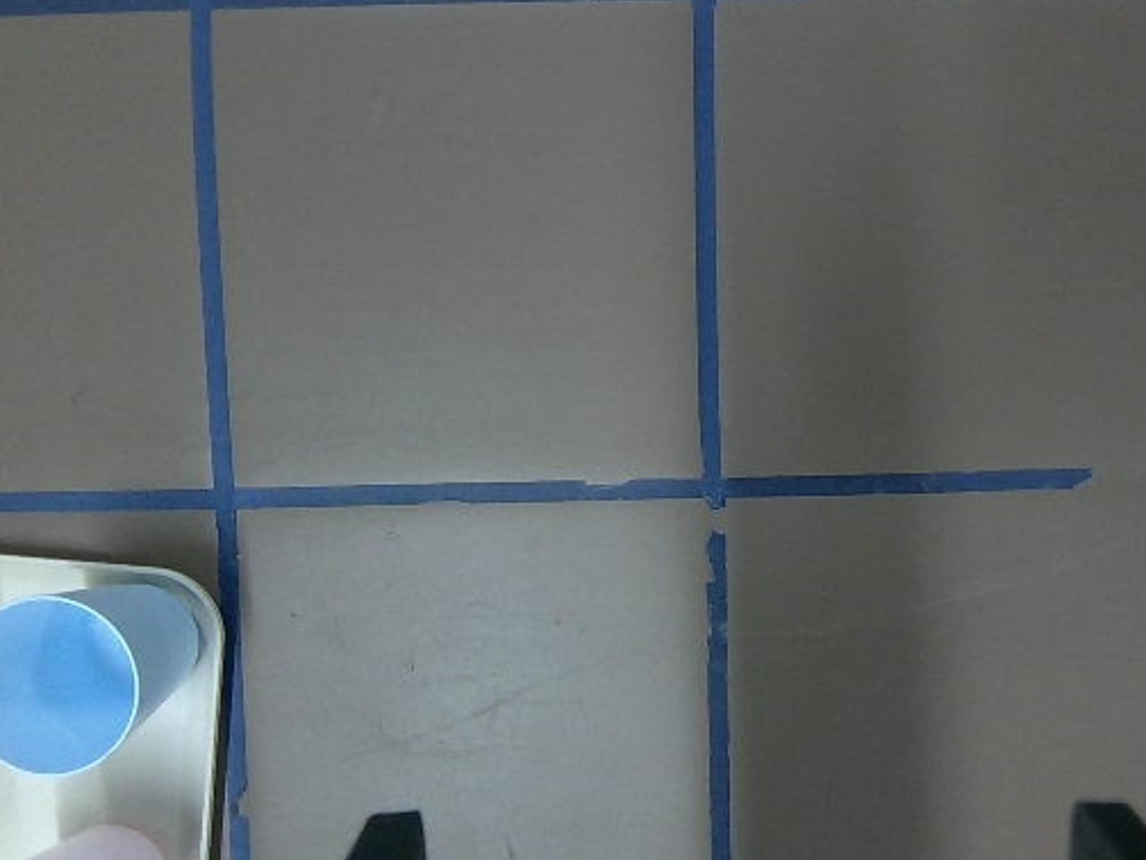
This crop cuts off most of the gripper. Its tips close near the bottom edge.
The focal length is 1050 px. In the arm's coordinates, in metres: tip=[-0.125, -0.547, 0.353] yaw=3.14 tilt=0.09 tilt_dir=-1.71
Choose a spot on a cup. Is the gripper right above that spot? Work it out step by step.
Cup: pixel (60, 672)
Going straight down, the gripper lands at: (684, 551)
Offset right in the picture ≈ -0.290 m
Offset up in the picture ≈ -0.045 m
Picture right, in the arm's axes = (cos(yaw), sin(yaw)) = (cos(3.14), sin(3.14)) = (-1.000, 0.002)
Picture up, in the arm's axes = (-sin(yaw), cos(yaw)) = (-0.002, -1.000)
Move = offset right * picture right + offset up * picture up = -0.290 * (-1.000, 0.002) + (-0.045) * (-0.002, -1.000) = (0.290, 0.044) m
Target = tip + move = (-0.125, -0.547) + (0.290, 0.044) = (0.165, -0.503) m
Length of the move = sqrt(0.290^2 + 0.044^2) = 0.293 m
Lined up (within 0.02 m)? 0.293 >= 0.02, so no
